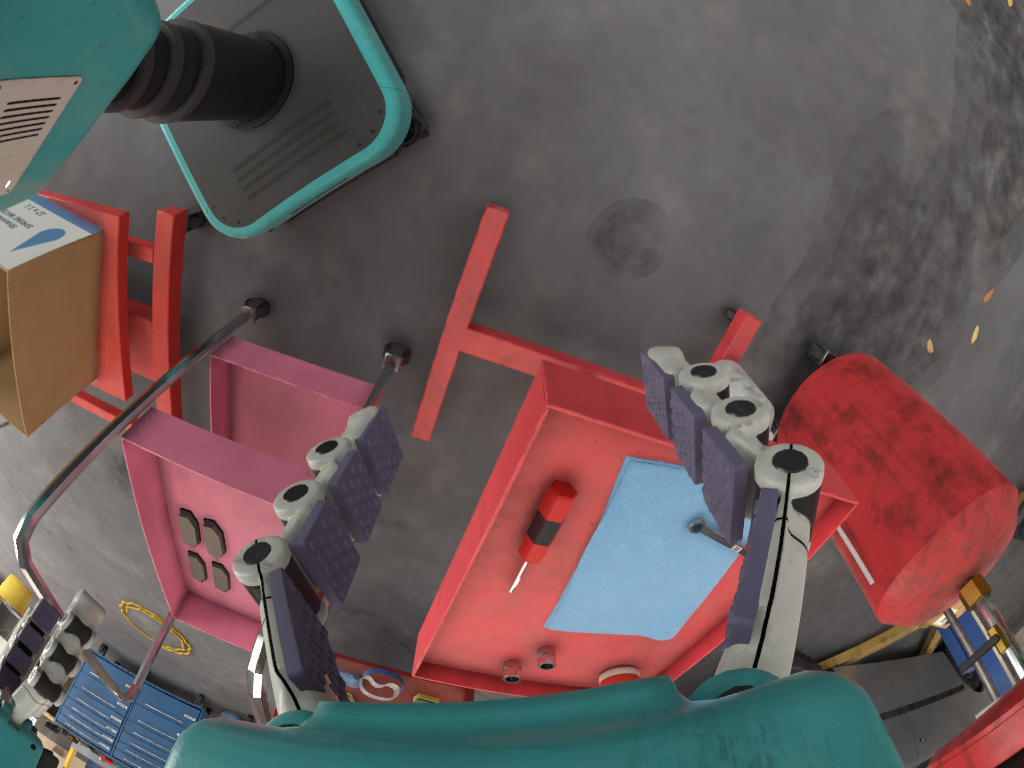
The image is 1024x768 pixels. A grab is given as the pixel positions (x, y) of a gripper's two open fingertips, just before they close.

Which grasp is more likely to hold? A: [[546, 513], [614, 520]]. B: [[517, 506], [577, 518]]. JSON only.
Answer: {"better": "B", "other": "finger_hits_object"}

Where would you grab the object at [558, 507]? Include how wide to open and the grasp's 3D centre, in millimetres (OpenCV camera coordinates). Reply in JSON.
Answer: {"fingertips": [[521, 514], [564, 523]], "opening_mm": 46, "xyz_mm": [32, 135, 452]}

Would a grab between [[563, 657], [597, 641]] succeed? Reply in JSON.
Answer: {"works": false, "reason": "misses"}

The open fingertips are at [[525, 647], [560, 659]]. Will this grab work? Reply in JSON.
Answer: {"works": true}

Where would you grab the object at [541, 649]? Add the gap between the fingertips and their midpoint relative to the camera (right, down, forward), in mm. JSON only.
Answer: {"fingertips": [[529, 652], [563, 651]], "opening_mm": 48, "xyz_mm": [49, 382, 589]}

